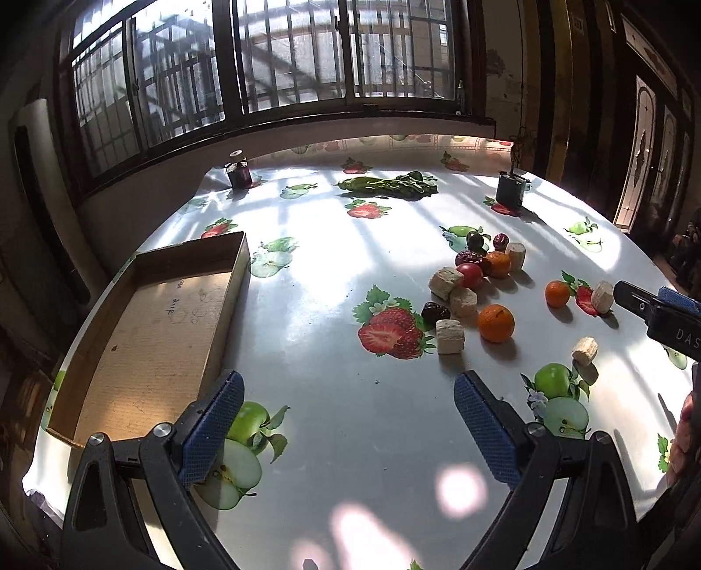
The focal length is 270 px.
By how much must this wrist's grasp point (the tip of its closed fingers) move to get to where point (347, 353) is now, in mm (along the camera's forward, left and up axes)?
(96, 2, -15)

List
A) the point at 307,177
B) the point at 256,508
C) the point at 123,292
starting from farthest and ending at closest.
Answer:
the point at 307,177
the point at 123,292
the point at 256,508

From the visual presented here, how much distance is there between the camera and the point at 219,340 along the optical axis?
0.709ft

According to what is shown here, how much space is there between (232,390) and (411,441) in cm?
12.9

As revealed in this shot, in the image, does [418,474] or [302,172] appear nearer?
[418,474]

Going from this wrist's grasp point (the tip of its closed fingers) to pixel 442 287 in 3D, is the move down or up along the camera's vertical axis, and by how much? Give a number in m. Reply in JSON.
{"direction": "up", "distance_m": 0.042}

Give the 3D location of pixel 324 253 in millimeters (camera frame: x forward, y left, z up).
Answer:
(344, 32, 54)

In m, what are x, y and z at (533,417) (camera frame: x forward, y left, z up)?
(0.159, -0.144, -0.096)

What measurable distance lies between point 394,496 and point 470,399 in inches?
3.89

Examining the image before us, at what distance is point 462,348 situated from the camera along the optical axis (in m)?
0.203

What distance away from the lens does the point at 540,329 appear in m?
0.222

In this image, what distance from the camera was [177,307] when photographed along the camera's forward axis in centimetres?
28.0

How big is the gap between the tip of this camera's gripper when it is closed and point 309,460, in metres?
0.088

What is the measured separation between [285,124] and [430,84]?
2.662 feet

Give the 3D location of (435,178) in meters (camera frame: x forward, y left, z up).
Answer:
(0.554, -0.198, 0.267)

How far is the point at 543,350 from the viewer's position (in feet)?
0.667

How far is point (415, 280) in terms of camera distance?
0.950 feet

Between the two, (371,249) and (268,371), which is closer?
(268,371)

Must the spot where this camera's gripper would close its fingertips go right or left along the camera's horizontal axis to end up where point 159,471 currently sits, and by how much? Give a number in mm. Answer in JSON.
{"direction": "left", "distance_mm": 49}

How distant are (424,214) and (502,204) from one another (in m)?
0.187

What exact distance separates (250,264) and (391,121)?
116.0cm

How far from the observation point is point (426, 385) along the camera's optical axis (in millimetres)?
196

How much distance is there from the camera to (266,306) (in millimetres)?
278

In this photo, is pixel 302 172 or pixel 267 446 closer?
pixel 267 446

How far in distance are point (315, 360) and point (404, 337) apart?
0.264ft

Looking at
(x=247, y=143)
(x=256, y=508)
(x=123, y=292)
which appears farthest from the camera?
(x=247, y=143)

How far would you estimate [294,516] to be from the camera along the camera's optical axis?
0.419 ft
